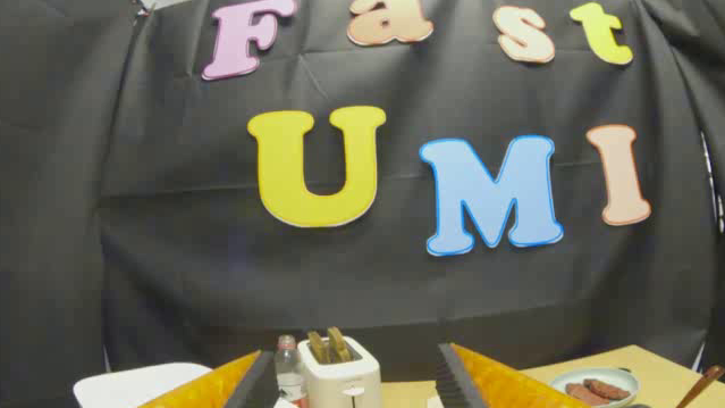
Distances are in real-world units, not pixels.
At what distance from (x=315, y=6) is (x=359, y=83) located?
401 mm

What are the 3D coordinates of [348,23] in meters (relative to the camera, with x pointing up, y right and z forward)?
(0.649, -0.041, 1.018)

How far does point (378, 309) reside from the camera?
2.923 feet

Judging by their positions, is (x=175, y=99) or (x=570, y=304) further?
(x=175, y=99)

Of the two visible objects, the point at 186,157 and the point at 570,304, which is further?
the point at 186,157

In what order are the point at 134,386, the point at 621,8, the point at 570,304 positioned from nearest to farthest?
1. the point at 134,386
2. the point at 570,304
3. the point at 621,8

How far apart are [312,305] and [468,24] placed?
1.05m

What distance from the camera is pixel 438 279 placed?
892 mm

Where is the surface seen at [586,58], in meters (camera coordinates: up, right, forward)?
(0.532, 0.736, 0.931)

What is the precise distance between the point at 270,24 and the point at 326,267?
2.955 ft

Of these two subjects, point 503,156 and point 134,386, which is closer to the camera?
point 134,386

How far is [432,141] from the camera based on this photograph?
94.2 cm

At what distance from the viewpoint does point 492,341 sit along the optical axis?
2.805 feet

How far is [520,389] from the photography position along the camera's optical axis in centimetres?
10.5

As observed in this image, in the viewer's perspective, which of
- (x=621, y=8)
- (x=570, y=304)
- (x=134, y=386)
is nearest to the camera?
(x=134, y=386)

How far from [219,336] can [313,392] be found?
41.8cm

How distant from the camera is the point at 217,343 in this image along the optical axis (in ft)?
2.94

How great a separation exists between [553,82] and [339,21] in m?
0.71

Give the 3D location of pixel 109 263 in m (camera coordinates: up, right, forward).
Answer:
(-0.217, -0.793, 0.924)

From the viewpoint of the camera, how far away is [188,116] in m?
1.00

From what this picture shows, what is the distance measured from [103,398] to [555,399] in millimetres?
645

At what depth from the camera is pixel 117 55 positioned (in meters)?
1.02

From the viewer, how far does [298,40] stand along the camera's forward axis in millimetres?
1022
